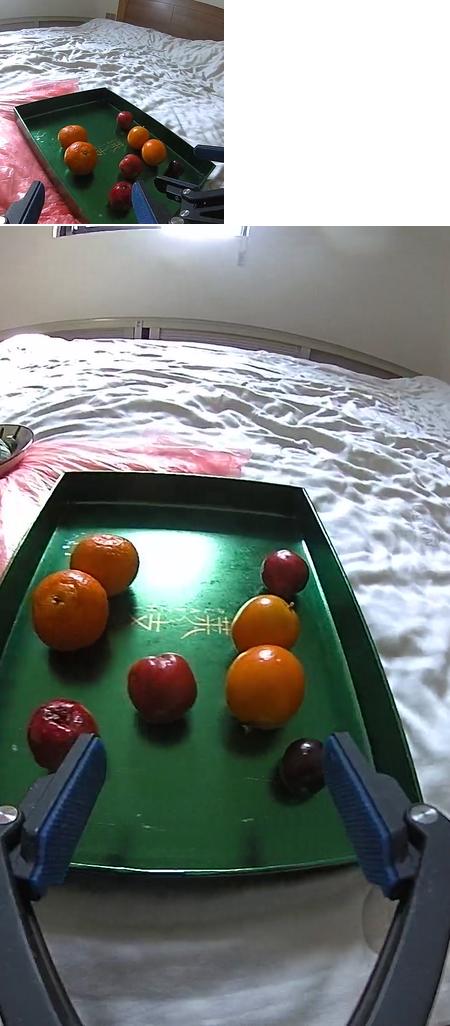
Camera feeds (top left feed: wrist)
- Teleop here, how wide is the red apple at x=131, y=166 so I can set the jaws in m?
- 0.037 m.
